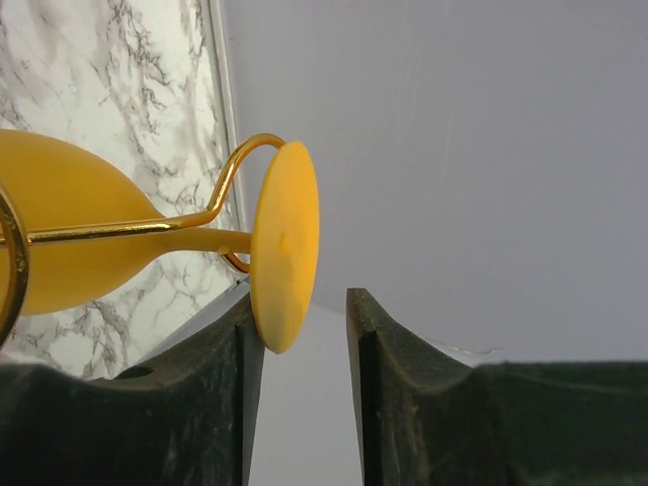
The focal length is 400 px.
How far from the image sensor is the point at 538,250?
45.1cm

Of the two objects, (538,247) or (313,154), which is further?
(313,154)

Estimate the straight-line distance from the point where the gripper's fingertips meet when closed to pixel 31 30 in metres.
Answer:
0.350

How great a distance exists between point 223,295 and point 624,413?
633 millimetres

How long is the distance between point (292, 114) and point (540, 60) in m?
0.290

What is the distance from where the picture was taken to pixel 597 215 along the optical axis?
406 mm

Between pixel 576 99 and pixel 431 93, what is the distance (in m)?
0.138

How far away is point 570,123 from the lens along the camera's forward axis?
382 mm

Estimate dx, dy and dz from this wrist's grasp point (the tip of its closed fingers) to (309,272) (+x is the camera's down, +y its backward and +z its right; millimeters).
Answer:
(-7, -7, 0)

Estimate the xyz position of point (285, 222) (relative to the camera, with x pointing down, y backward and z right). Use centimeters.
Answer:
(-0.7, -12.7, -1.3)

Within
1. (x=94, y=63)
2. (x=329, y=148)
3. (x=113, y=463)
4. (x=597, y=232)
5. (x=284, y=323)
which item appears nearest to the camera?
(x=113, y=463)

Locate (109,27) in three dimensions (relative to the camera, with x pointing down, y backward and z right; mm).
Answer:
(-208, -378, -208)

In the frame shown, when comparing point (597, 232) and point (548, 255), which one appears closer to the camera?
point (597, 232)

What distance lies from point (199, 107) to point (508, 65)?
357 millimetres

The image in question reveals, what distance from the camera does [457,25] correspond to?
39.2cm

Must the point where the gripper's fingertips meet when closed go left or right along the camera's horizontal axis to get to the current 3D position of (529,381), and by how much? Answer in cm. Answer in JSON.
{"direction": "right", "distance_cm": 2.4}

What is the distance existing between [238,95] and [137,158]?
0.180 metres

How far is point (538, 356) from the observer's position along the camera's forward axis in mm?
513

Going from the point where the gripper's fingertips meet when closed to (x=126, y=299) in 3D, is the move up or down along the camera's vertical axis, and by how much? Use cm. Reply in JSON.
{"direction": "down", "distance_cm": 4.6}

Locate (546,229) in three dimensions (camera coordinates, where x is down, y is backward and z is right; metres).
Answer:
(-0.017, -0.437, 0.243)

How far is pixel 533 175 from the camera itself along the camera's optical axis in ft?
1.375

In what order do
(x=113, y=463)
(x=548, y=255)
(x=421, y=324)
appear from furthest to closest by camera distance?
(x=421, y=324)
(x=548, y=255)
(x=113, y=463)

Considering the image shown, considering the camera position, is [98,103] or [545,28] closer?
[545,28]

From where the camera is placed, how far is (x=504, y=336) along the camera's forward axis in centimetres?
52.3

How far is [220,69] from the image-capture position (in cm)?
51.7

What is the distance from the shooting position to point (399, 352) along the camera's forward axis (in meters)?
0.085

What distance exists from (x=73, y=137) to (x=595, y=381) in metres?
0.441
